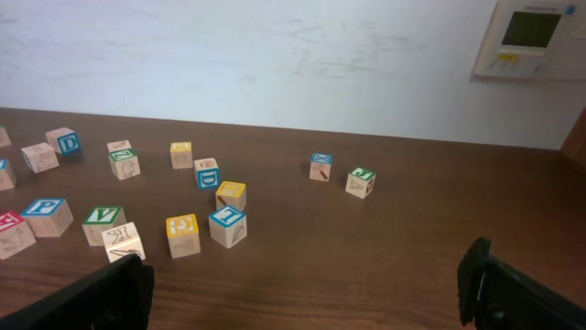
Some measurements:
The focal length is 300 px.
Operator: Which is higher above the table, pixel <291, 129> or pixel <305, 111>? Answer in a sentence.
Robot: Of pixel <291, 129> and pixel <305, 111>, pixel <305, 111> is higher.
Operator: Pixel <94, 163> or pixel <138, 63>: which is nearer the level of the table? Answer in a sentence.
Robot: Of pixel <94, 163> and pixel <138, 63>, pixel <94, 163> is lower.
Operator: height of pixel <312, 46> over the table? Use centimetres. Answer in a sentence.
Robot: Pixel <312, 46> is 16.8 cm above the table.
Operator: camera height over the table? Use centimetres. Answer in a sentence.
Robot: The lens's height over the table is 24.6 cm.
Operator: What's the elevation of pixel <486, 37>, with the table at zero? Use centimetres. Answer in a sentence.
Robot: Measured up from the table, pixel <486, 37> is at 20.9 cm.
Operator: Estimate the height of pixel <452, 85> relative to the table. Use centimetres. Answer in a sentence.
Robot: Relative to the table, the height of pixel <452, 85> is 11.7 cm.
